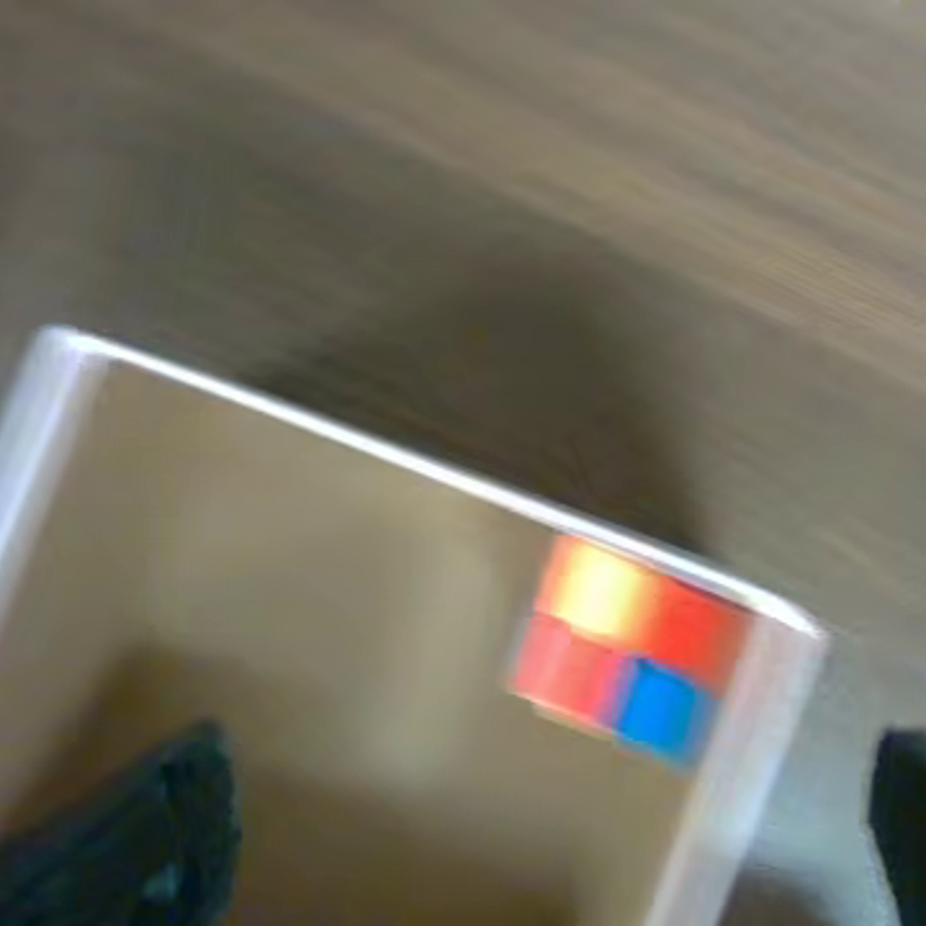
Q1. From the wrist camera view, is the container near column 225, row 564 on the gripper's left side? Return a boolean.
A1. true

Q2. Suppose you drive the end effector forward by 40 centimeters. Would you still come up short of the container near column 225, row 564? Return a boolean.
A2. false

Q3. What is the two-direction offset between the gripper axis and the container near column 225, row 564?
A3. left by 12.0 centimeters; down by 8.3 centimeters

